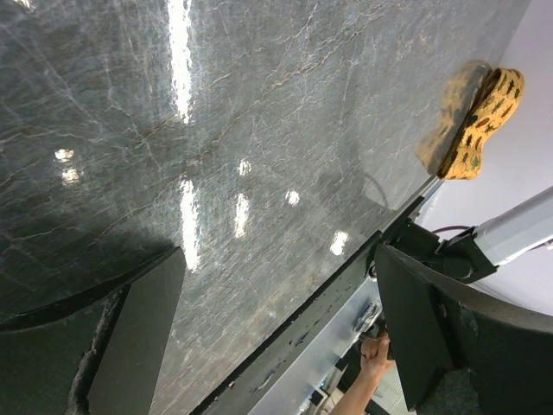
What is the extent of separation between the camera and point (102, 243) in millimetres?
116

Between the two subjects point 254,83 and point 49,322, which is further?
point 254,83

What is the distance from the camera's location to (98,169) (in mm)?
101

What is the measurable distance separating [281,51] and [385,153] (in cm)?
21.0

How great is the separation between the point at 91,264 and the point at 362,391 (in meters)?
0.594

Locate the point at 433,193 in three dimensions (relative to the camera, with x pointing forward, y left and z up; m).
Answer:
(0.729, -0.328, 0.034)

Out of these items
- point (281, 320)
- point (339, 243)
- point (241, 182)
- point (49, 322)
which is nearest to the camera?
point (49, 322)

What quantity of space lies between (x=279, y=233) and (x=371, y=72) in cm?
11.9

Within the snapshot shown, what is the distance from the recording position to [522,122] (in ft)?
2.125

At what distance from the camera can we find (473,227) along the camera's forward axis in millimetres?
514

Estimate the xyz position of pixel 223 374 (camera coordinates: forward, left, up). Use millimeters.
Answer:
(276, 48, -136)

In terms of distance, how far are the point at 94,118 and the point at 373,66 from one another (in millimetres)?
174

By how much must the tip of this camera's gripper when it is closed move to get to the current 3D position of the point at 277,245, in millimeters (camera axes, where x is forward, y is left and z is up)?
(84, 1, -7)

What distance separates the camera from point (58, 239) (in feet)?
0.335

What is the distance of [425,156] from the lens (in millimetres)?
484

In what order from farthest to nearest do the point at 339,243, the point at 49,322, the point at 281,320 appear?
the point at 339,243 → the point at 281,320 → the point at 49,322

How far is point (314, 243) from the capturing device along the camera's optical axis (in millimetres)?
290

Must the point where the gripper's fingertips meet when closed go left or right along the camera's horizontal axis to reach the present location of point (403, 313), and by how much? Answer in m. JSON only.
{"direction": "right", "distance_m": 0.043}

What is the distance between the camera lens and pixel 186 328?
0.625 ft

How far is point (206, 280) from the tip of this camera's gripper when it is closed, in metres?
0.054

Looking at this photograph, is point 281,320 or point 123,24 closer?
point 123,24

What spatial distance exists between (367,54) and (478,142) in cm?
51.2

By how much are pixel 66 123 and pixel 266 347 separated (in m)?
0.299

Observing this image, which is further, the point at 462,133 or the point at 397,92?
the point at 462,133

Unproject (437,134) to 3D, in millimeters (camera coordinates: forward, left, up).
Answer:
(470, -218, 104)

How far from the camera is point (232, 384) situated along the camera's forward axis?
30.4cm

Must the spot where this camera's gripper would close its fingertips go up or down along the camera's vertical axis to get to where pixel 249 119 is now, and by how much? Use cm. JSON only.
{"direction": "up", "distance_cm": 5.7}
